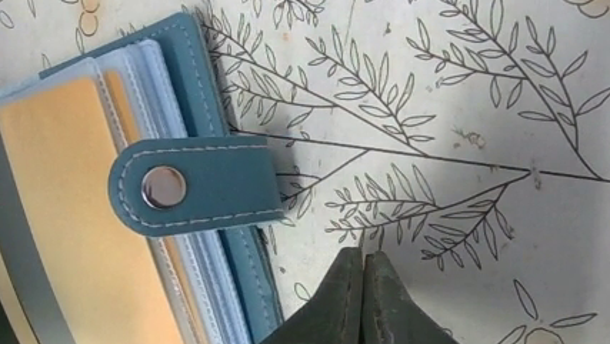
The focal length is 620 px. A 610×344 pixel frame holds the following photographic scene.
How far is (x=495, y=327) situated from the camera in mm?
134

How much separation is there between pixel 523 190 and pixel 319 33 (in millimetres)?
63

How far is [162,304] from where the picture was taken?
17.4 cm

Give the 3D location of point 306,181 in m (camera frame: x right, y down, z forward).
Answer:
(0.001, 0.003, 0.162)

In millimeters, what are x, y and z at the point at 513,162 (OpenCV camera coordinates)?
(45, -2, 128)

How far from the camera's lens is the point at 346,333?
0.301 feet

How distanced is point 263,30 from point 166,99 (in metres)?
0.031

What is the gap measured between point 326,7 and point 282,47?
1.7 centimetres

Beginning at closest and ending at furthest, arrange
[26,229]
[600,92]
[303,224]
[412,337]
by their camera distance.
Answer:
[412,337] < [600,92] < [303,224] < [26,229]

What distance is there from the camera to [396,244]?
0.484ft

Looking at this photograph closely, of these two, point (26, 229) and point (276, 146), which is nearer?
point (276, 146)

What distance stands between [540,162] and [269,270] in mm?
81

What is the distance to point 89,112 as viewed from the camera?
17.1 centimetres

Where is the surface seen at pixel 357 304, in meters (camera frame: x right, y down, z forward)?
(0.009, 0.023, 0.107)

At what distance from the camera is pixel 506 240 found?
0.430ft

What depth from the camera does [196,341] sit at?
17.3 centimetres

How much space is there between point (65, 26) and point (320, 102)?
10.5 centimetres

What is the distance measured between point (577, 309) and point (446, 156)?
43 mm

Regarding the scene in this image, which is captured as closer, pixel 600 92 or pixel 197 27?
pixel 600 92

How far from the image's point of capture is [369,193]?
15.1 cm

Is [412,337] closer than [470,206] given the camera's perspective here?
Yes

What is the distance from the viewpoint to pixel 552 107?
122mm

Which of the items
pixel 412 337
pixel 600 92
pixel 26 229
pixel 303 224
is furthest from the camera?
pixel 26 229
